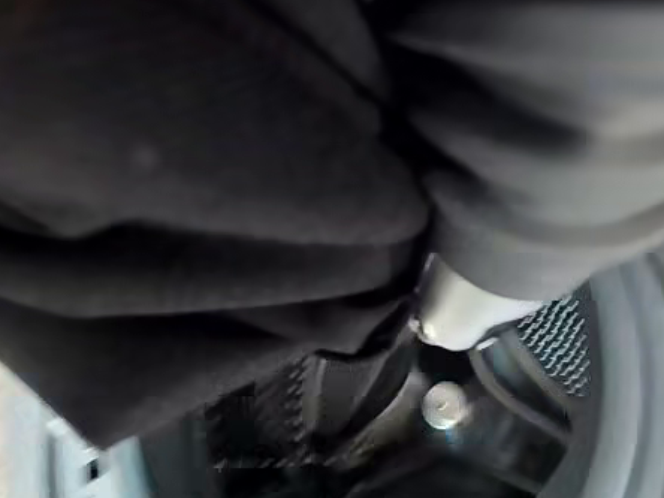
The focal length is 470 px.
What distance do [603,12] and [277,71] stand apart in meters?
0.042

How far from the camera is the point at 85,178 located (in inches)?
2.44

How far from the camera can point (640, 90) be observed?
2.55 inches

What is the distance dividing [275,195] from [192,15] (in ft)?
0.089

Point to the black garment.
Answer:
[121,169]

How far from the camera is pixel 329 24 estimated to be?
0.236ft

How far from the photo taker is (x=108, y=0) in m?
0.060

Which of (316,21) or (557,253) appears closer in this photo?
(316,21)

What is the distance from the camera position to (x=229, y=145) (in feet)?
0.223

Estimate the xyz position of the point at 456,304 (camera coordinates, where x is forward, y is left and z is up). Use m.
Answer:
(0.146, -0.038, -0.017)

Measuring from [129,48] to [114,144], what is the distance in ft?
0.042

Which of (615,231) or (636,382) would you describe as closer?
(615,231)

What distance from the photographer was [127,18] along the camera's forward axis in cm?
6.1

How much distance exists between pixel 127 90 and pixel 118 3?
11 millimetres

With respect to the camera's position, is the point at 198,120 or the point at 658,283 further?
the point at 658,283

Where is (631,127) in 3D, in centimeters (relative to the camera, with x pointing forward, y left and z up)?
(7.0, -4.3, 1.7)

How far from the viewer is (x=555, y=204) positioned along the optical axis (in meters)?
0.081

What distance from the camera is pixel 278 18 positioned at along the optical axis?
0.069 metres
